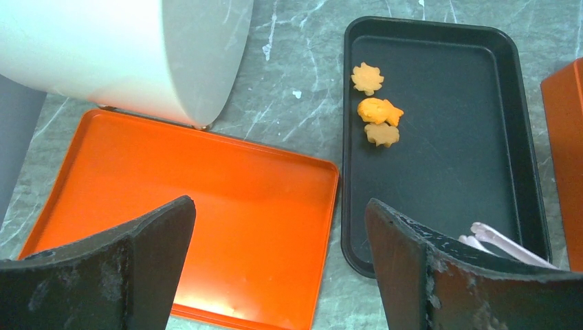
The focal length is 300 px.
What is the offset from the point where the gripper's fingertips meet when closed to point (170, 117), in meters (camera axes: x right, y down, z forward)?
(-0.103, -0.063, 0.120)

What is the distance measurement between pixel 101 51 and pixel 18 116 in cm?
26.5

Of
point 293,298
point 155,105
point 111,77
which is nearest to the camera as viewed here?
point 111,77

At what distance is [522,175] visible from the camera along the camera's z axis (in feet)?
1.21

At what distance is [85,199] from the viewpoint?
1.137 ft

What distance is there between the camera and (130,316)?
90 millimetres

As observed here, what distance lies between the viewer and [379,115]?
0.37 meters

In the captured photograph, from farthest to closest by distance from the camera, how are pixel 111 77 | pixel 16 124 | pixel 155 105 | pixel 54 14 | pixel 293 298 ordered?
pixel 16 124, pixel 293 298, pixel 155 105, pixel 111 77, pixel 54 14

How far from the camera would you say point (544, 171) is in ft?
1.26

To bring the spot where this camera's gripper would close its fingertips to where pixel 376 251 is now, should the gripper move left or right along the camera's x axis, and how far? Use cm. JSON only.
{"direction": "right", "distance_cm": 4.3}

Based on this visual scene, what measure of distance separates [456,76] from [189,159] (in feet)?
1.26

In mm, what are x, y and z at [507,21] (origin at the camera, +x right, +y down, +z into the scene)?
(331, -222, 449)

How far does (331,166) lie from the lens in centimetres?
36.3

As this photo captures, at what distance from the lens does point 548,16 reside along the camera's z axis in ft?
1.50

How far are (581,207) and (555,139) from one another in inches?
3.74

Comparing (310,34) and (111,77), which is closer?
(111,77)

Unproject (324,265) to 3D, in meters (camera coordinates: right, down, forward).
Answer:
(0.038, 0.111, 0.335)

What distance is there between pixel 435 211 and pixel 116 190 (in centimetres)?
38.7

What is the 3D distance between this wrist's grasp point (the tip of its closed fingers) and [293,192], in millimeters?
210

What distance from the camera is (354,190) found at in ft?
1.20

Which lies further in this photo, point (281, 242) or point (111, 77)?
point (281, 242)

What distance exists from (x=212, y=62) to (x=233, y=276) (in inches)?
8.92

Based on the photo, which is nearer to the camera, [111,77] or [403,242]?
[403,242]

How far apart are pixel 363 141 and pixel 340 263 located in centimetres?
15.5

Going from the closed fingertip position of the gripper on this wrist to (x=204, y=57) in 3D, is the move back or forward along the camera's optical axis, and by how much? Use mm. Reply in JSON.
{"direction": "forward", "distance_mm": 105}

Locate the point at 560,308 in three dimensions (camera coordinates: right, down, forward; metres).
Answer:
(0.041, 0.022, 0.045)

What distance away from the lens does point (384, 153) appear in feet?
1.25
